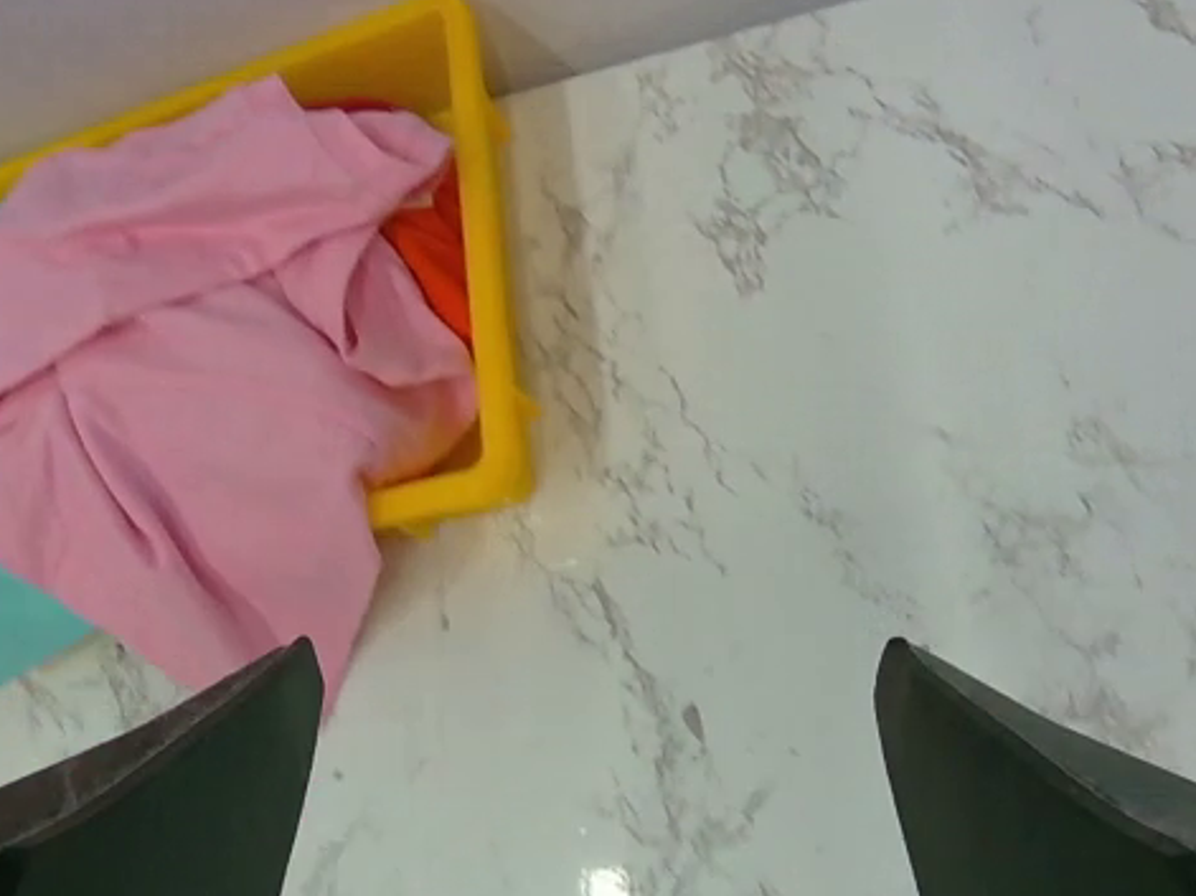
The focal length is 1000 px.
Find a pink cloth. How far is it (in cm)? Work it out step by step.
Location: (163, 374)
Endpoints: (63, 599), (306, 113)
Span in the image = √((306 - 63)² + (599 - 113)²) = 543 px
True span ≈ 22.8 cm
Depth = focal length × true span / span in the image = 1000 × 22.8 / 543 = 42.0 cm
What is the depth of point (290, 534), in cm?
40.2
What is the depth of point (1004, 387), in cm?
39.0
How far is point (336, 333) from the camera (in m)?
0.401
